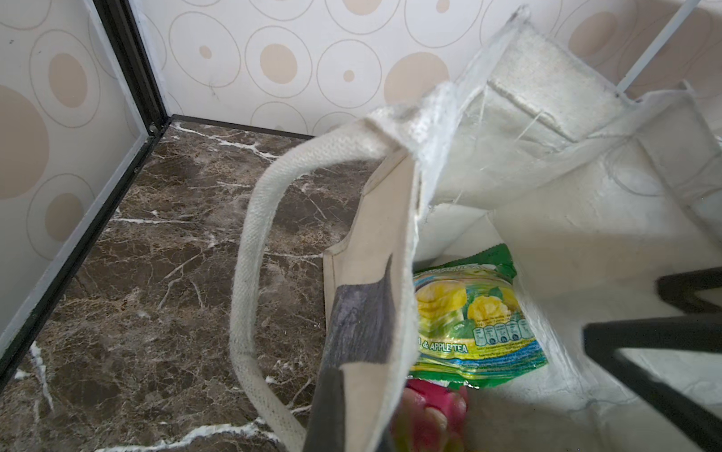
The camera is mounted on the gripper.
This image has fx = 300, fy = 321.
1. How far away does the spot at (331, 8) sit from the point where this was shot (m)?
Depth: 0.406m.
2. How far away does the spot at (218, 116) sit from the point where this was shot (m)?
Depth: 0.520m.
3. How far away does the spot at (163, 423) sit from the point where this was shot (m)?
Depth: 0.263m.
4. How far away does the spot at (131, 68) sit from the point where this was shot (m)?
Depth: 0.426m.
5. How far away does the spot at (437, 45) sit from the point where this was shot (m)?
Depth: 0.448m.
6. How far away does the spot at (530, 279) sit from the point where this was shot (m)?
Depth: 0.298m.
